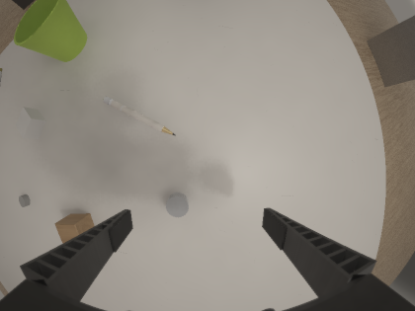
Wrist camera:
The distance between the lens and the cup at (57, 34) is 4 inches.
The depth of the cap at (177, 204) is 7 inches.
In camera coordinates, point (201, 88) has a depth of 7 inches.
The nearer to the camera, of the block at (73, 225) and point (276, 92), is the block at (73, 225).
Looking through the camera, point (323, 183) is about 8 inches away.
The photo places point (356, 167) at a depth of 8 inches.
